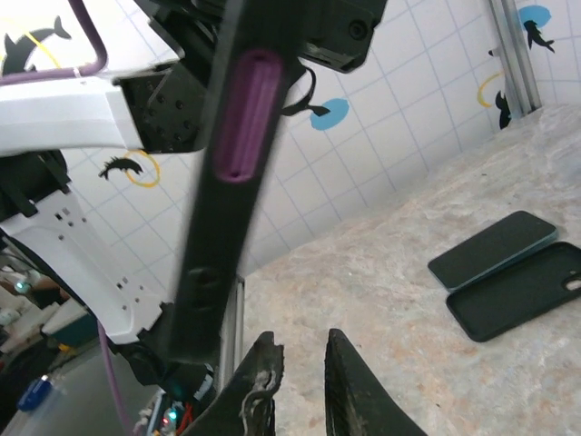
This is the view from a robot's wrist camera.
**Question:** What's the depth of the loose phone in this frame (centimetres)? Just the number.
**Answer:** 43.6

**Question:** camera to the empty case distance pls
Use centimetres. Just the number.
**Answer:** 37.6

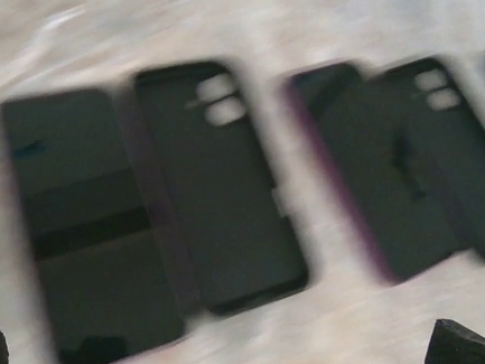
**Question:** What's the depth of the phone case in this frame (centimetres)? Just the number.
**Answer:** 25.3

